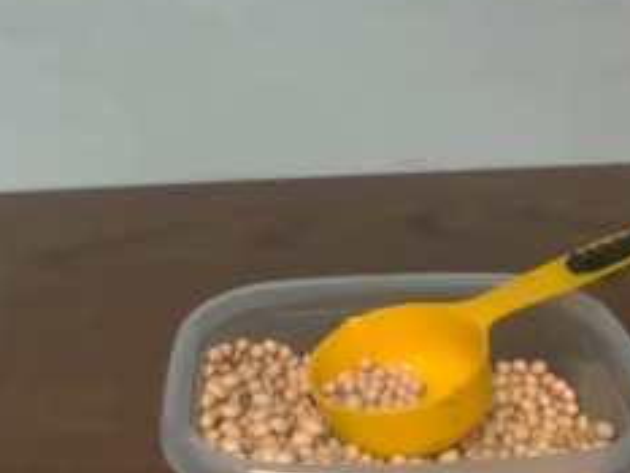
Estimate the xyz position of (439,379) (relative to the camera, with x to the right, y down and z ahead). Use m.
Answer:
(0.042, 0.049, 0.299)

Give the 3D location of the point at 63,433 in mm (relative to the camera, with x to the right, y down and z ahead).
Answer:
(-111, 87, 377)

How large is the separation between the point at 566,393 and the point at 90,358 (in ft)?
0.770

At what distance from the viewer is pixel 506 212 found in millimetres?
567

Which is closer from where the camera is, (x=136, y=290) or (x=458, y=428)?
(x=458, y=428)

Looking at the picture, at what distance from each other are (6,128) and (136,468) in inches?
12.86

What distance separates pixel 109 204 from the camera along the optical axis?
1.960 feet

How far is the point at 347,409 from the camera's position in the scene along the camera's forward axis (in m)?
0.271

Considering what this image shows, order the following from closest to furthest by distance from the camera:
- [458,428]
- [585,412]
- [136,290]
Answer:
[458,428] < [585,412] < [136,290]

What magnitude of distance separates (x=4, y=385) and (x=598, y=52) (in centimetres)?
43.1

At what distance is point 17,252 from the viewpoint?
1.767 ft

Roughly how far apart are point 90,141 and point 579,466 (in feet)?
1.451

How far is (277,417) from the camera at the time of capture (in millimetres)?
285

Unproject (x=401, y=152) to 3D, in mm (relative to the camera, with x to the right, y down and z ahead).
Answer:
(59, -57, 624)

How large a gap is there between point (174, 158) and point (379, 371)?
1.137 ft

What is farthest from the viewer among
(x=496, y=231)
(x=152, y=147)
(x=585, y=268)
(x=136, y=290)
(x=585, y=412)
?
(x=152, y=147)

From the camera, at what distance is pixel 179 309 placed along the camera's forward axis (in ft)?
1.544

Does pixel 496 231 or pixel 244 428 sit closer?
pixel 244 428

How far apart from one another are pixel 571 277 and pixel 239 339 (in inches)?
4.94

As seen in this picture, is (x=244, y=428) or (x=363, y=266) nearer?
(x=244, y=428)

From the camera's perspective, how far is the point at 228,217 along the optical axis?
1.878 feet

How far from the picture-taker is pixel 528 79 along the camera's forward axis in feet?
1.990

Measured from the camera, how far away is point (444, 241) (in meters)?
0.530
